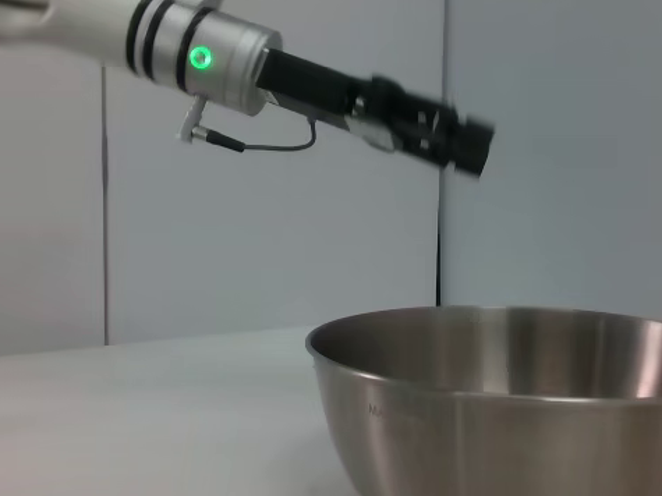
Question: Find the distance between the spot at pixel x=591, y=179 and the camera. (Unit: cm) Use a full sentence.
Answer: The distance from the camera to the spot at pixel x=591, y=179 is 80.9 cm.

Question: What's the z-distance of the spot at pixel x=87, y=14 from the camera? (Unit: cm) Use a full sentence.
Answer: From where the picture was taken, the spot at pixel x=87, y=14 is about 54.2 cm away.

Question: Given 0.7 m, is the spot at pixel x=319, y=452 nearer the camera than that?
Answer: Yes

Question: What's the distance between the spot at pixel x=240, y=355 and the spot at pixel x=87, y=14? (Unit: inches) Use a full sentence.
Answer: The straight-line distance between the spot at pixel x=240, y=355 and the spot at pixel x=87, y=14 is 14.5 in.

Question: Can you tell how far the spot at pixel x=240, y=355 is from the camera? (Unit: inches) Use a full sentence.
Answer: The spot at pixel x=240, y=355 sits 31.6 in from the camera.

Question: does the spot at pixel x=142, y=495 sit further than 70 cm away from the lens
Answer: No

